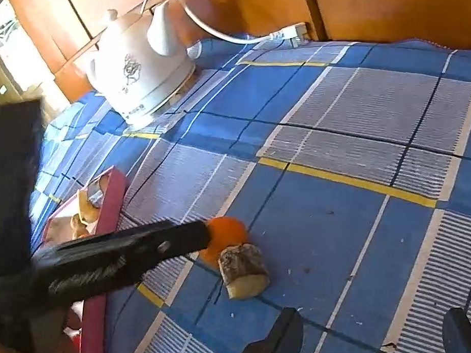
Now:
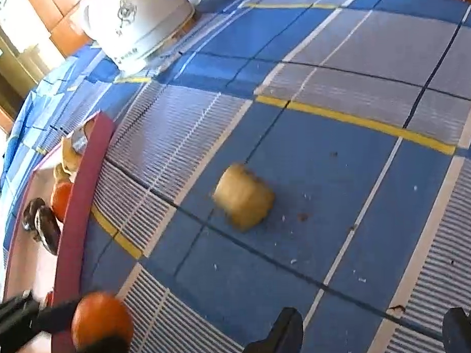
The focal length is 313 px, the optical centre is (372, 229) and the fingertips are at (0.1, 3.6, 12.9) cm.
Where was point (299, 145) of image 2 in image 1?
[299, 205]
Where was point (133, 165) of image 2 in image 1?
[149, 221]
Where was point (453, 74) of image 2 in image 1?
[434, 130]
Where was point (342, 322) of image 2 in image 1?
out of view
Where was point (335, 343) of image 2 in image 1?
out of view
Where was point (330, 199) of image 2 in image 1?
[329, 254]
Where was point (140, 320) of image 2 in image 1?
out of view
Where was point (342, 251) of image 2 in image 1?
[341, 298]
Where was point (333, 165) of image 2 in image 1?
[330, 223]
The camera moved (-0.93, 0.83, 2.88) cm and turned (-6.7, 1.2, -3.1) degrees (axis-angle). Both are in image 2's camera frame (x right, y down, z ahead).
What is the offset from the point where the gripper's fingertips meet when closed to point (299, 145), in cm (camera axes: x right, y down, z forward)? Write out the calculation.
In image 1: (299, 205)
Lens distortion: too large to triangulate
Depth by eye ≈ 20.6 cm
Right of the camera ≈ -5.0 cm
Down from the camera ≈ -5.8 cm
From the fingertips = (right, down, depth) − fingertips = (-5.0, -5.8, 20.6) − (0.1, 3.6, 12.9) = (-5.1, -9.4, 7.7) cm
Between the fingers? no
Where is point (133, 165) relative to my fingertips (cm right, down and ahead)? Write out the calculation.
In image 1: (149, 221)
Lens distortion: too large to triangulate
Depth by eye ≈ 22.0 cm
Right of the camera ≈ -21.7 cm
Down from the camera ≈ -5.9 cm
From the fingertips = (right, down, depth) − fingertips = (-21.7, -5.9, 22.0) − (0.1, 3.6, 12.9) = (-21.8, -9.5, 9.1) cm
Between the fingers? no
